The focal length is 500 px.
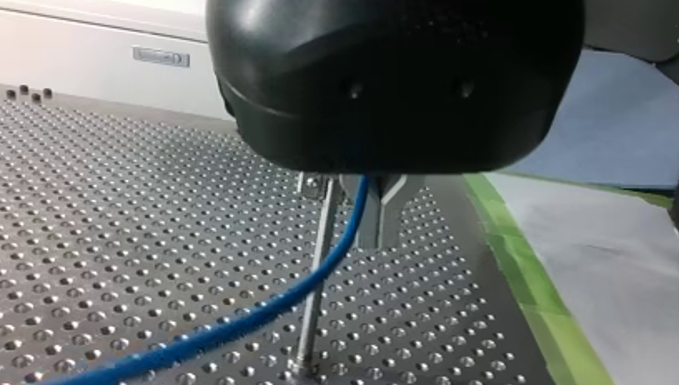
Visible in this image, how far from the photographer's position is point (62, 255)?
0.34 meters

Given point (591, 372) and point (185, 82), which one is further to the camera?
point (185, 82)

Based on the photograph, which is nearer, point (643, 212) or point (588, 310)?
point (588, 310)

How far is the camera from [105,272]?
32.8 centimetres

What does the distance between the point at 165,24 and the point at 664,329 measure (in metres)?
1.04

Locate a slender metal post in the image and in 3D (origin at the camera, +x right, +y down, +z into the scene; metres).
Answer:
(307,337), at (-0.017, 0.078, 0.269)

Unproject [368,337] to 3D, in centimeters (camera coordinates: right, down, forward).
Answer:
(1.8, 9.0, 31.2)

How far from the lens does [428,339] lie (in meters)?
0.33

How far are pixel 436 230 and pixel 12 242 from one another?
342 millimetres

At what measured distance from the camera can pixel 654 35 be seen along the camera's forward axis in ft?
3.48

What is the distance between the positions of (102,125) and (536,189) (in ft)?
1.77

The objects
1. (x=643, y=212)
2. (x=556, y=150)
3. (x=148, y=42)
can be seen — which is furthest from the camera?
(x=148, y=42)

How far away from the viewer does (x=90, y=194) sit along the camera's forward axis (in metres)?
0.43

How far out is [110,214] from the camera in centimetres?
40.1

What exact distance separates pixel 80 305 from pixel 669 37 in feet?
3.86

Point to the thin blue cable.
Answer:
[257, 315]

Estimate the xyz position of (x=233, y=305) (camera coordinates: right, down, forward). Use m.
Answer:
(-0.067, 0.072, 0.319)

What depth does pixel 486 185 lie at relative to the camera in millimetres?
627

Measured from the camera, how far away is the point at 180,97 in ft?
3.72
